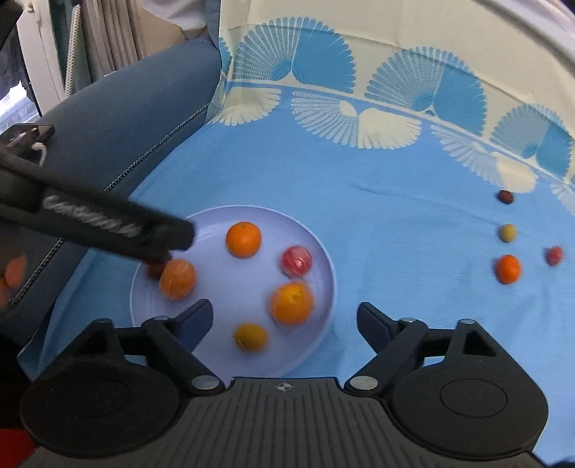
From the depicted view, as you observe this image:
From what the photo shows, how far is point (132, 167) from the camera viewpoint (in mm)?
347

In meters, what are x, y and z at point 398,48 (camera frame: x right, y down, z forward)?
(0.225, -0.385, 0.401)

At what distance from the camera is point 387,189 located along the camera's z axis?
1.180ft

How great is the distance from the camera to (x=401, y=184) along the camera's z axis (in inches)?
14.44

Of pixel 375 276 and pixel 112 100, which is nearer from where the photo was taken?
pixel 375 276

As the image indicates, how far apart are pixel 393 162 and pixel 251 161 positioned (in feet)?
0.75

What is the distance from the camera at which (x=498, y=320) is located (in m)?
0.22

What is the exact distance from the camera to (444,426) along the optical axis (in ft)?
0.12

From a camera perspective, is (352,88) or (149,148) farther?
(352,88)

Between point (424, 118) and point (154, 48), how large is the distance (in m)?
0.93

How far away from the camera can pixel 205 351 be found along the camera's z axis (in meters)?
0.22

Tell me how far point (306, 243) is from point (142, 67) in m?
0.44

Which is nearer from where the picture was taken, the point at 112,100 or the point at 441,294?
the point at 441,294

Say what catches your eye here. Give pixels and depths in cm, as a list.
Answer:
- plate (216,223): 30.3 cm

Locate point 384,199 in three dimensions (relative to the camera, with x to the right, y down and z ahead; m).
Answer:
(0.135, -0.057, 0.348)

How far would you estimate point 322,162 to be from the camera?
1.320 feet

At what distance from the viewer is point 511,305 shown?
0.23m

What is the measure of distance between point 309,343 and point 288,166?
27.5cm
